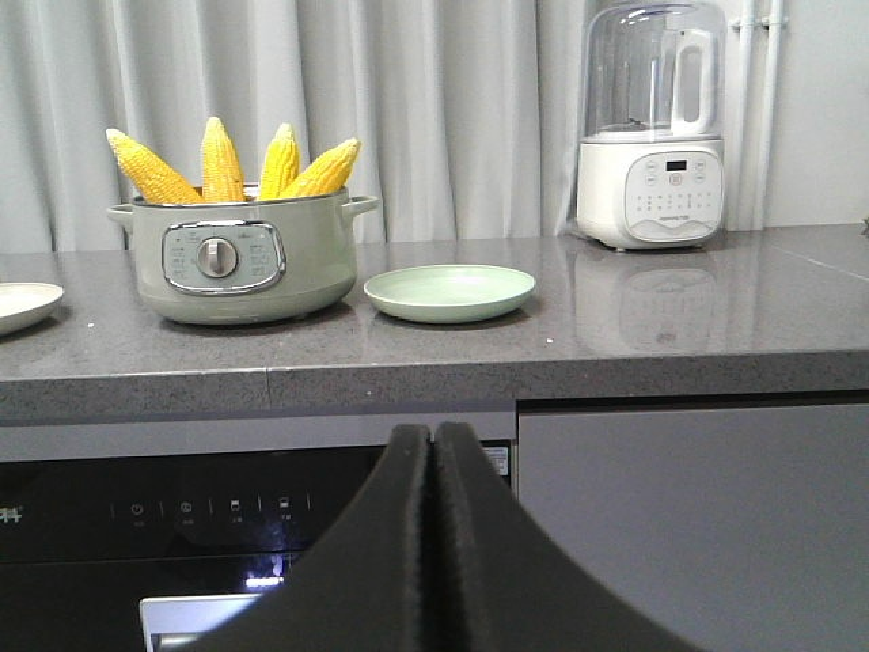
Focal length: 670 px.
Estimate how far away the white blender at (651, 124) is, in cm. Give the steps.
Actual size: about 21.7 cm
Edge pixels: (584, 124), (720, 126)
Apparent size = sqrt((720 - 584)^2 + (126 - 124)^2) = 136 px
Depth = focal length * actual size / apparent size = 670 * 21.7 / 136 = 106.9 cm
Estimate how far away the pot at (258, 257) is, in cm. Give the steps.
Actual size: about 23.4 cm
Edge pixels: (134, 263), (354, 253)
Apparent size = sqrt((354 - 134)^2 + (263 - 253)^2) = 220 px
Depth = focal length * actual size / apparent size = 670 * 23.4 / 220 = 71.3 cm
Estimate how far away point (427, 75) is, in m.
1.14
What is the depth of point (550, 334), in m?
0.68
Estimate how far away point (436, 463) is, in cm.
10.1
